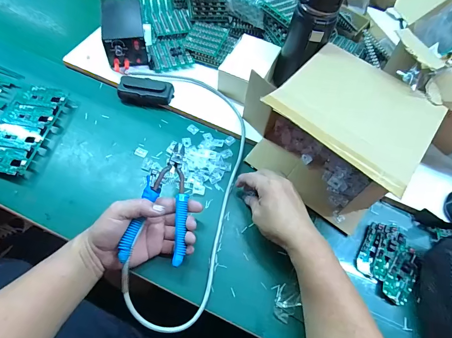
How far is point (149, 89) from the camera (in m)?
0.574
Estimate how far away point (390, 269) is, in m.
0.459
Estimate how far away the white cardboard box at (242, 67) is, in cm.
59.8
